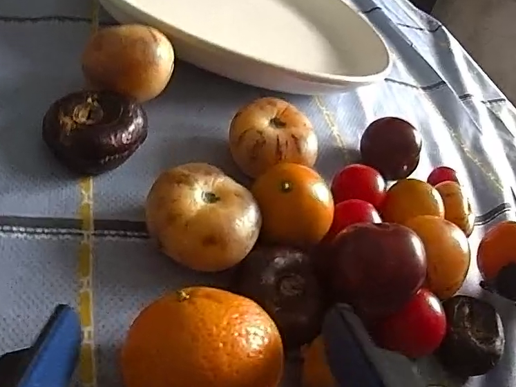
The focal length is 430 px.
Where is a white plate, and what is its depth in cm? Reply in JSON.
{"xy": [235, 13], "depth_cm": 33.6}
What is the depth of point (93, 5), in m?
0.281
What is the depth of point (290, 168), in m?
0.174
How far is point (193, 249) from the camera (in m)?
0.151
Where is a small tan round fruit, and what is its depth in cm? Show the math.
Location: (201, 215)
Edge pixels: (153, 184), (249, 252)
Size in pixels = √((249 - 153)² + (252 - 184)²) = 118 px
True size ≈ 4.4 cm
Distance = focal length × true size / size in pixels = 430 × 4.4 / 118 = 16.0 cm
